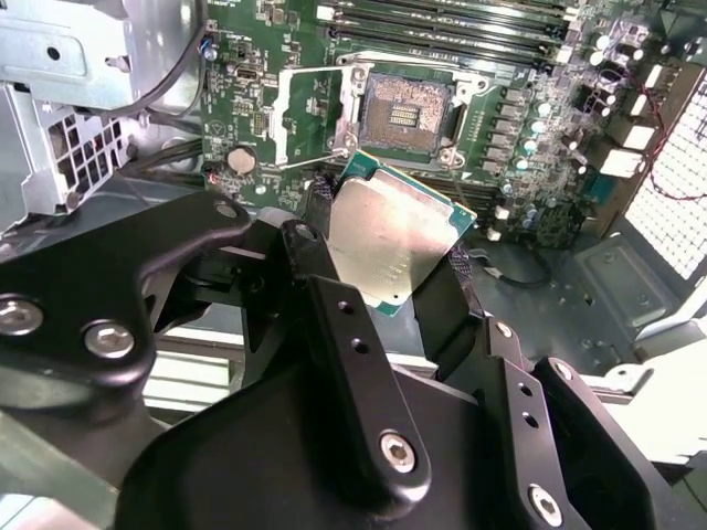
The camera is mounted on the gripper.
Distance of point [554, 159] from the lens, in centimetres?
32.2 centimetres

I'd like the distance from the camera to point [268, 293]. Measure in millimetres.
110 millimetres

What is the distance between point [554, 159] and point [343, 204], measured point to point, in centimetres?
24.6 centimetres

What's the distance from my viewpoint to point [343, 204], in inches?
5.4 inches

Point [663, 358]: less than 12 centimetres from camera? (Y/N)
N

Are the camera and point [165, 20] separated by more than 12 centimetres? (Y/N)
Y

